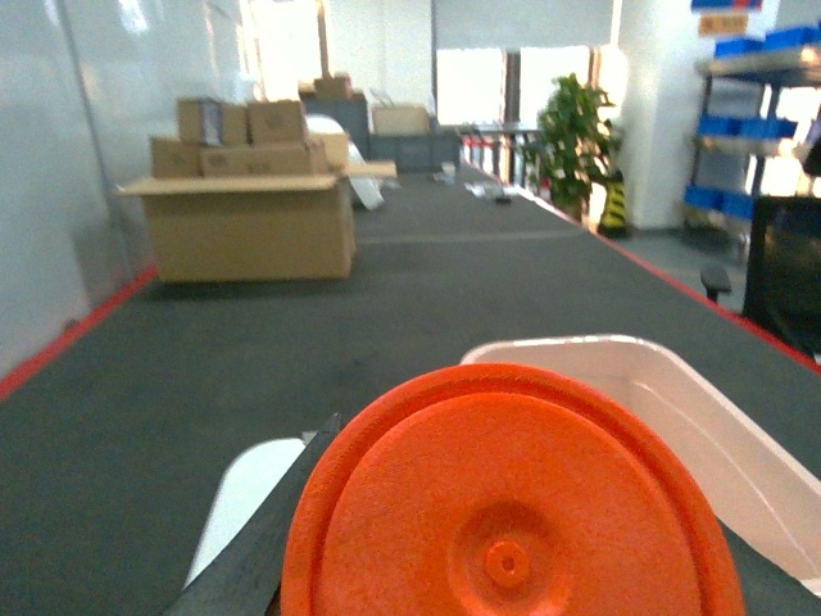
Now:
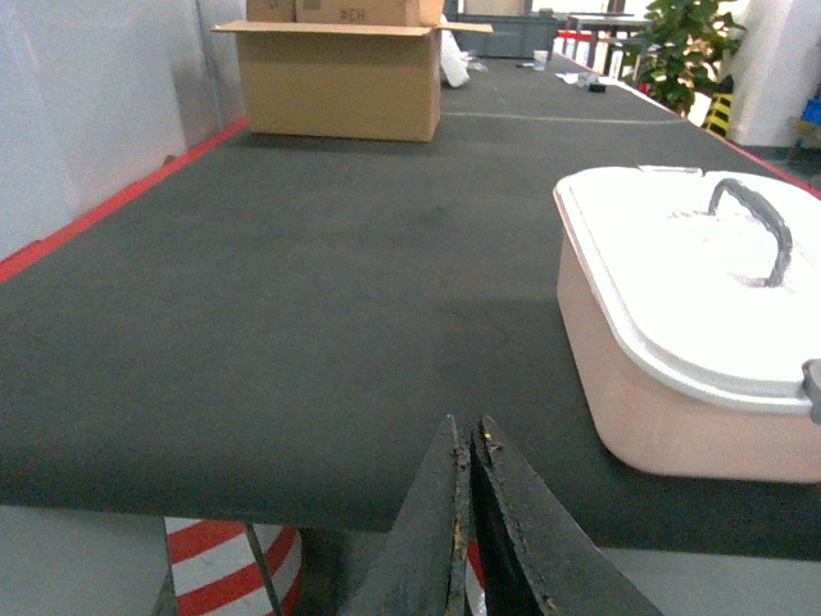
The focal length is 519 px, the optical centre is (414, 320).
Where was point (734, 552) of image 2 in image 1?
out of view
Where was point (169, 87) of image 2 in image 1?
[68, 253]
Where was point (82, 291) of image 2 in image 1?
out of view
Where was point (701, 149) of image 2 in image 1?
[600, 261]
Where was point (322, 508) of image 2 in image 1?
out of view
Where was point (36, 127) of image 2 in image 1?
out of view
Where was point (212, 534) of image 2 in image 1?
out of view
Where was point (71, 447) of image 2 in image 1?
out of view
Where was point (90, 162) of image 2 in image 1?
out of view
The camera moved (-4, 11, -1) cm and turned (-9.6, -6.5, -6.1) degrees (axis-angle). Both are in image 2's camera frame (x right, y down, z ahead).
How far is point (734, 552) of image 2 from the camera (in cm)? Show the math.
In image 1: out of view, so can't triangulate
Depth by eye: about 40.5 cm
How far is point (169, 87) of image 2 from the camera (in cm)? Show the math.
In image 1: (68, 253)
Lens distortion: small
With the camera's turn undone = (68, 253) rotated by (9.6, 6.5, 6.1) degrees = (149, 136)
Disparity in y = 136 - 87 = 49 px
Pixels from centre = 136 - 320 = -184 px
Depth = (focal length * move down - pixels from centre * move ahead) / disparity = (519 * 11 - (-184) * (-1)) / 49 = (5709 - 184) / 49 = 5525 / 49 = 112.8 cm
